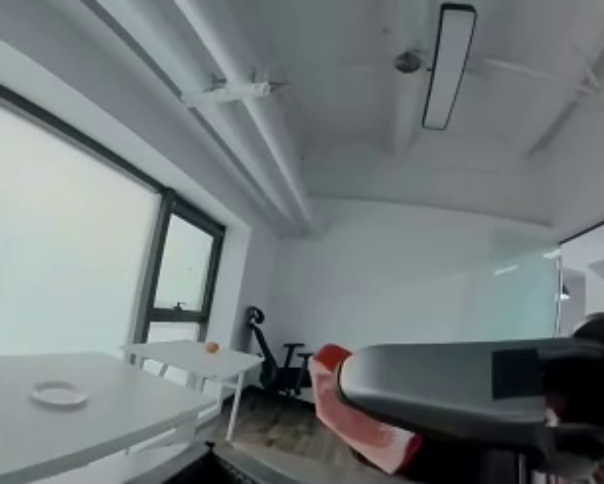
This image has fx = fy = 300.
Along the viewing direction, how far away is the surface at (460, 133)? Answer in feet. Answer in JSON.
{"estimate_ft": 11.5}

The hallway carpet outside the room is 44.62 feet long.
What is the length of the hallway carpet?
The hallway carpet is 44.62 feet long.

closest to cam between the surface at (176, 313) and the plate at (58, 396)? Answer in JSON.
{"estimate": "plate at (58, 396)"}

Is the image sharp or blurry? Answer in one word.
Blurry

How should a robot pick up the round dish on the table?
Grip it gently by the rim and keep it level while lifting.

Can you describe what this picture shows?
It shows a tilted view of a white office-like room with a plate on one white table, a small orange object on another, a black chair by the wall, and a grey and red robot part in the foreground.

